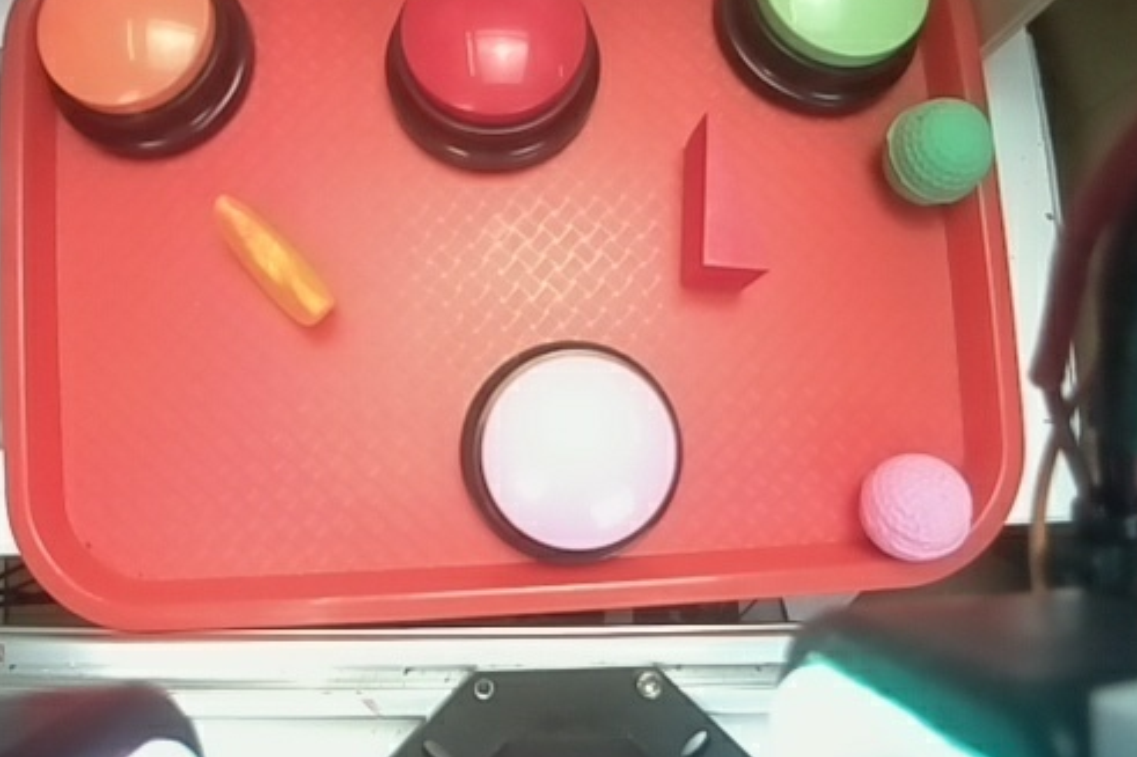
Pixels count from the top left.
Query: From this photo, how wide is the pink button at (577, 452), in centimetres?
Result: ~8.5 cm
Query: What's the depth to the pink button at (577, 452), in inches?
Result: ~11.3 in
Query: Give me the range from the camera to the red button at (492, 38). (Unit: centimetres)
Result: ~28.9 cm
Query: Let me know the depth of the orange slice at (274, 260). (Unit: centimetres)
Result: ~30.2 cm
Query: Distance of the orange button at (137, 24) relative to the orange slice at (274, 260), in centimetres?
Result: ~11.0 cm
